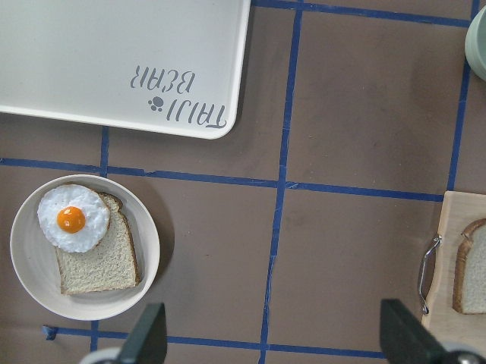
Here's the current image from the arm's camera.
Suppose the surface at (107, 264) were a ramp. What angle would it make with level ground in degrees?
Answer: 4 degrees.
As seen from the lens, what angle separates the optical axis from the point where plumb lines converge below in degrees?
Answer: 6 degrees.
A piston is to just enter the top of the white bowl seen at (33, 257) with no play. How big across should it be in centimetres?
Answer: 18.9 cm.
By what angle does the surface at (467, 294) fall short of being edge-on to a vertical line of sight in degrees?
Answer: 84 degrees.
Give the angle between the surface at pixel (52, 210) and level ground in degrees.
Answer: 14 degrees.
